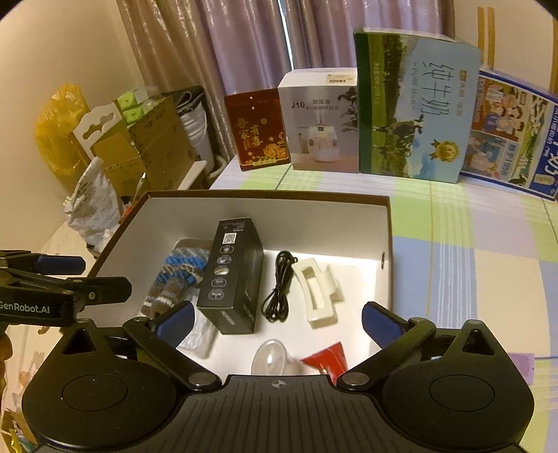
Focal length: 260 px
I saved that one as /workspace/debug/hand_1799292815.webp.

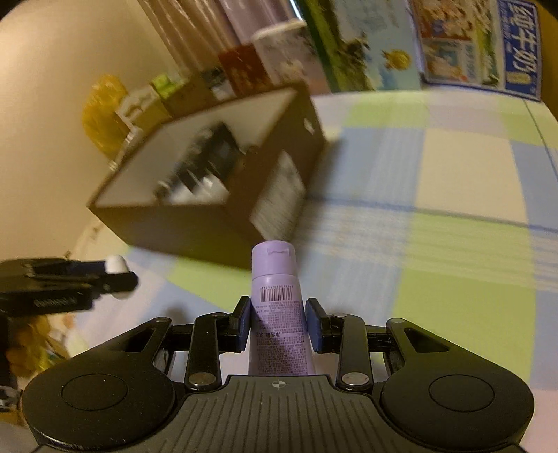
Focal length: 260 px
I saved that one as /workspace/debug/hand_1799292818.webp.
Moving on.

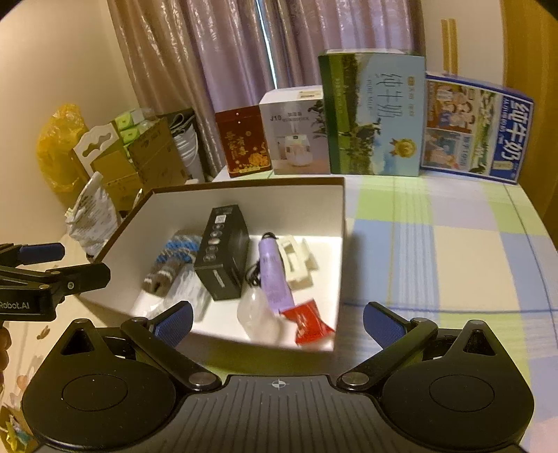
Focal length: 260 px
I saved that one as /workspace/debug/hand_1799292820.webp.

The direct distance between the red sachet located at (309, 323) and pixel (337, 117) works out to 39.2 centimetres.
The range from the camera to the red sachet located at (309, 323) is 30.1 centimetres.
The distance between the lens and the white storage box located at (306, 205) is 39.4 centimetres.
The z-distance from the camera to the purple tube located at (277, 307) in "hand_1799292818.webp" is 12.9 centimetres.
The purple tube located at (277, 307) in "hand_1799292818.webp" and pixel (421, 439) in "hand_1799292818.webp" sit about 9.9 centimetres from each other.
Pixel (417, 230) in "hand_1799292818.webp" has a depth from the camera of 25.3 centimetres.
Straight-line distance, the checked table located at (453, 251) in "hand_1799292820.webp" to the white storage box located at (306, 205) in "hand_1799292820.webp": 25.9 centimetres.
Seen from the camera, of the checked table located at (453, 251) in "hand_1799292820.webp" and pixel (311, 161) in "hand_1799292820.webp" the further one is pixel (311, 161) in "hand_1799292820.webp".
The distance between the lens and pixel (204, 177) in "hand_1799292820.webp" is 172.0 centimetres.
